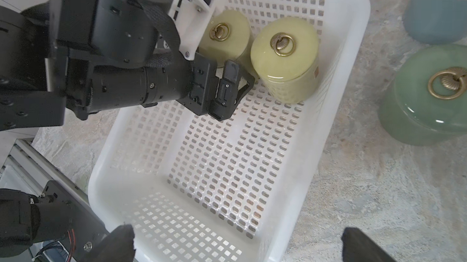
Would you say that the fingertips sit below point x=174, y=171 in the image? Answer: Yes.
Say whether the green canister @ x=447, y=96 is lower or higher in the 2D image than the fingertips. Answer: The green canister @ x=447, y=96 is higher in the 2D image.
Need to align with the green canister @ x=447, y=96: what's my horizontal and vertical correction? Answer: I'd say 7.1 in right and 0.6 in up.
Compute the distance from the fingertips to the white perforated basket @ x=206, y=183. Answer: It measures 10.7 in.
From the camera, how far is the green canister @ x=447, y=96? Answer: That's 7.4 in.
